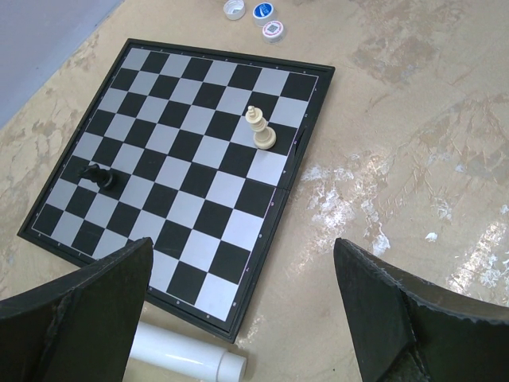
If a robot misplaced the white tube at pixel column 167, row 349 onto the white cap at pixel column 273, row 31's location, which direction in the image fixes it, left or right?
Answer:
left
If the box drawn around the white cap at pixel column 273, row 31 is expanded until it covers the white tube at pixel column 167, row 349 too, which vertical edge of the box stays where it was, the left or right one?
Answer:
right
